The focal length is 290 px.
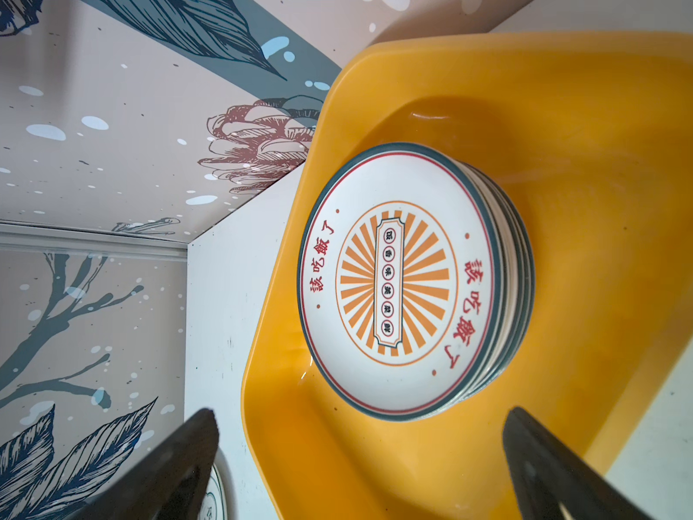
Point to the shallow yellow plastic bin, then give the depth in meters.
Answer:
(622, 225), 0.156 meters

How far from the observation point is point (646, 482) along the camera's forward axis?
5.73 inches

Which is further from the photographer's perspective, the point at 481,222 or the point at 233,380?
the point at 233,380

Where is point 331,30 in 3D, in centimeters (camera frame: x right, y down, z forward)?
(-1.1, -18.0, 24.2)

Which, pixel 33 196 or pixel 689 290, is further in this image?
pixel 33 196

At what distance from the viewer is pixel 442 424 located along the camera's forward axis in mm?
226

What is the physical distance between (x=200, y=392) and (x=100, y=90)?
0.50 meters

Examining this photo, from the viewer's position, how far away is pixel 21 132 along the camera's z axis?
348 millimetres

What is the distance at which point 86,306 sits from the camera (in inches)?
24.79

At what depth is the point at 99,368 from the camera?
0.63 meters

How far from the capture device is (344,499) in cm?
26.5

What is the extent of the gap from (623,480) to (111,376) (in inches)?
31.90

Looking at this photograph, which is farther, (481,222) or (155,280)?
(155,280)

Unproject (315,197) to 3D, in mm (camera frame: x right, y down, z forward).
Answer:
(-27, -53, 266)

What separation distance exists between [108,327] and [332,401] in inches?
23.22

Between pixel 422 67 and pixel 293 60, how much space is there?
13.5 cm

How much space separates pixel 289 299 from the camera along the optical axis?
30.0 cm

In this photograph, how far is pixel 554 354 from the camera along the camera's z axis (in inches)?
6.91
